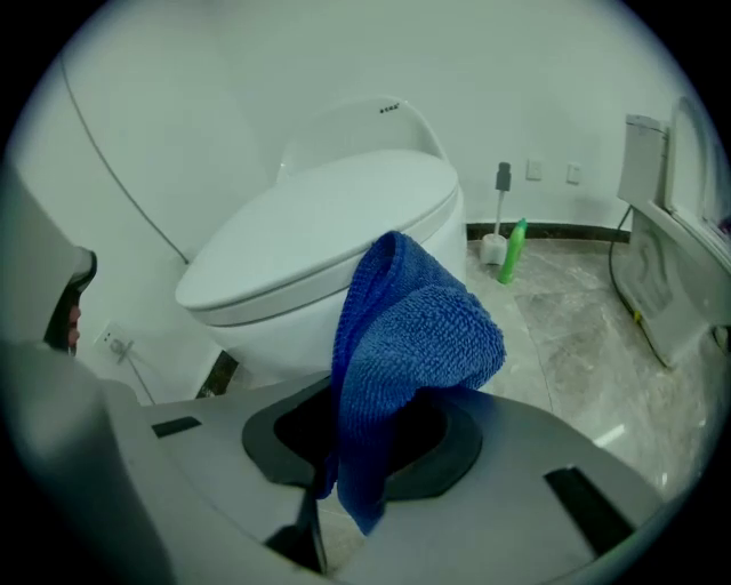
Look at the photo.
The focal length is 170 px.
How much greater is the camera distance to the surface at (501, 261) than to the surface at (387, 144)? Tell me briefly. It's 0.260 metres farther away.
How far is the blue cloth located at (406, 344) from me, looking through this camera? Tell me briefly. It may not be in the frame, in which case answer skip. It's about 0.076 metres away.
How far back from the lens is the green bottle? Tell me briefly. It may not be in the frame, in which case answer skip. I'd say 0.483 metres.
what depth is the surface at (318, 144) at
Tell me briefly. The surface at (318, 144) sits about 0.375 metres away.
